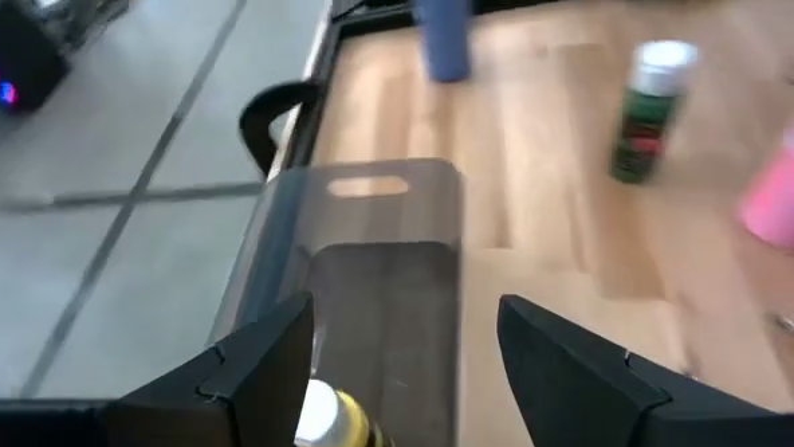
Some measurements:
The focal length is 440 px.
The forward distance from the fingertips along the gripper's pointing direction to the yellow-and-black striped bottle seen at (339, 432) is 0.059m.
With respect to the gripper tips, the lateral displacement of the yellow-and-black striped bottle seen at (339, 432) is 0.023m left.
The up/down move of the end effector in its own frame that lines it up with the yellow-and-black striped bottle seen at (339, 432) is 0.092m down.
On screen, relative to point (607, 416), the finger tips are higher.
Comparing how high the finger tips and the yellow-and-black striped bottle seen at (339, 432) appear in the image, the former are higher.
